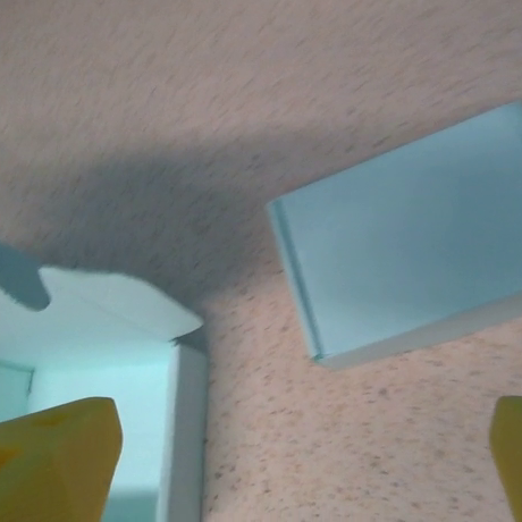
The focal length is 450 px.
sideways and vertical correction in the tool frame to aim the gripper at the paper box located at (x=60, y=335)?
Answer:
13.7 cm to the left / 8.1 cm down.
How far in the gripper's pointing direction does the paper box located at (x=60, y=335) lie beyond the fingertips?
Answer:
13.7 cm.
